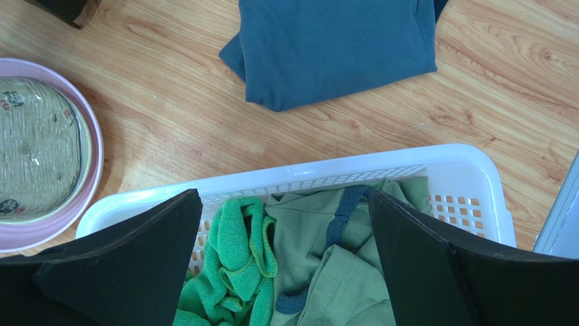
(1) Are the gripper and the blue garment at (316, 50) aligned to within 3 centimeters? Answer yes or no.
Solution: No.
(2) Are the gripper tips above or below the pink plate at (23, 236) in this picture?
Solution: Above.
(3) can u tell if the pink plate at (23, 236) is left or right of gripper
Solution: Left.
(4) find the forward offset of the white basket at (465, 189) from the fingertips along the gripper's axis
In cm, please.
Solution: 6.5 centimeters.
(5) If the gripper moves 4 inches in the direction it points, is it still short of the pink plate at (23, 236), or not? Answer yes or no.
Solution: No.
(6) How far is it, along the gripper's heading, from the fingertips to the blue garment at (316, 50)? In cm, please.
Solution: 20.5 centimeters.
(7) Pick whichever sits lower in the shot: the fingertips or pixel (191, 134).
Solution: The fingertips.
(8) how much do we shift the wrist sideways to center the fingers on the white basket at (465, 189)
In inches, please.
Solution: Right 6.4 inches.
